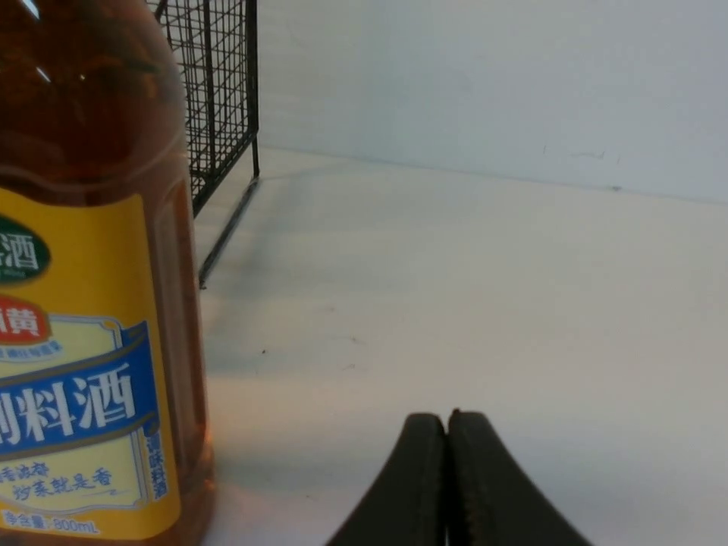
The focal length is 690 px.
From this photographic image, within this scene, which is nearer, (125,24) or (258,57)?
(125,24)

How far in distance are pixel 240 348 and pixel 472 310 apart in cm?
14.3

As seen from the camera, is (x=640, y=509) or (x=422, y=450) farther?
(x=640, y=509)

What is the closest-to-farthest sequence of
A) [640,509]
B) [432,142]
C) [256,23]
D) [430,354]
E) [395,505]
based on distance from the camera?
[395,505], [640,509], [430,354], [256,23], [432,142]

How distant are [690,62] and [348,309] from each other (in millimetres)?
347

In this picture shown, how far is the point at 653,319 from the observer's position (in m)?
0.43

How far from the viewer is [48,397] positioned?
20.4 cm

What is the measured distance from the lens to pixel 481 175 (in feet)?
1.99

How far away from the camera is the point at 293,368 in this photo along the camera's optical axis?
1.232 ft

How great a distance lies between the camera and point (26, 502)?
0.23 meters

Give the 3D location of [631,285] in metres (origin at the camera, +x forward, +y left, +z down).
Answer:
(0.465, -0.185, 0.009)

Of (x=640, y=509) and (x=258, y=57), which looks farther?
(x=258, y=57)

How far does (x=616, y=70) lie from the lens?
547 mm

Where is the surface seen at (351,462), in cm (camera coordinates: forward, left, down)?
(32.1, 0.6, 8.8)

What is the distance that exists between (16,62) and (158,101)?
0.03 metres

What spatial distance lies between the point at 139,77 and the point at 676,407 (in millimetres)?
314

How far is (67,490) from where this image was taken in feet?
0.74

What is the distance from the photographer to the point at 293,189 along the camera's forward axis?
1.855 ft

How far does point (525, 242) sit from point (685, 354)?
0.490 ft

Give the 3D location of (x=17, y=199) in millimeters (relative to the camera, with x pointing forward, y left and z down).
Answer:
(173, 82, -18)

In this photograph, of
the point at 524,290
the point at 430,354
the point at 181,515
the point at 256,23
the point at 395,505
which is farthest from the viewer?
the point at 256,23

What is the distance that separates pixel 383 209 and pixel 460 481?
45.8 centimetres

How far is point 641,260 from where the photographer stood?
0.49m
